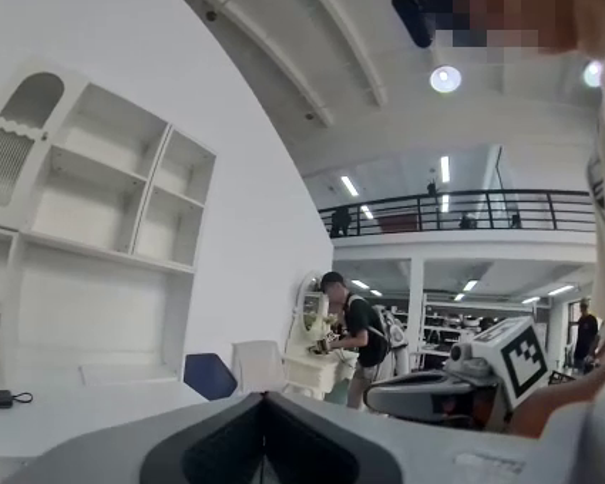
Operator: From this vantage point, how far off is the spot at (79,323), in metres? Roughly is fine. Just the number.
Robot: 0.57
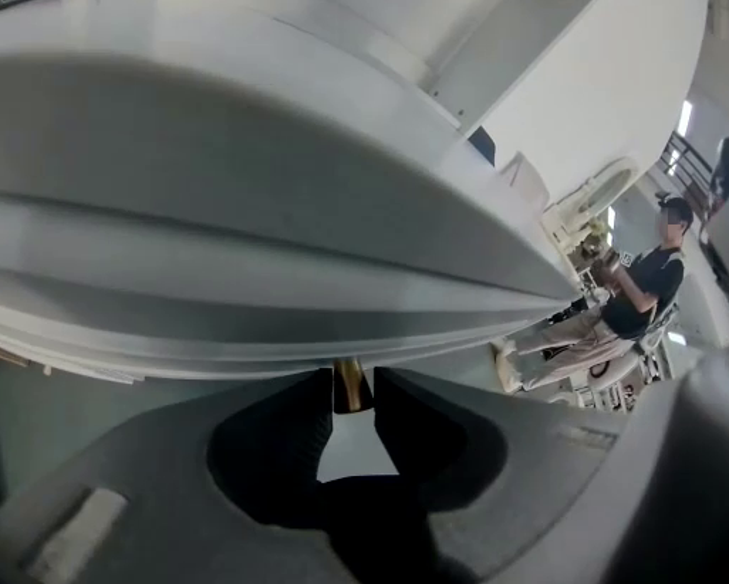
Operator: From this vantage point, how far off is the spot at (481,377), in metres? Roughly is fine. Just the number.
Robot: 1.26
